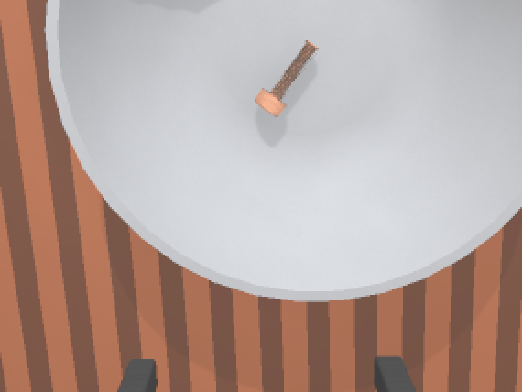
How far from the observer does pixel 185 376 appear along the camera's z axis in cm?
18.7

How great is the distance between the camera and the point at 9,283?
0.17 meters

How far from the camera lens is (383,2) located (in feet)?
0.47

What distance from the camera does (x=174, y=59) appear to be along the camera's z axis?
145mm

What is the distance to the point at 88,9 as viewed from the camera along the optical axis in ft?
0.40

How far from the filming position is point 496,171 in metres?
0.13

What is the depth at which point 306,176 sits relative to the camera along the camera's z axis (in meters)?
0.16
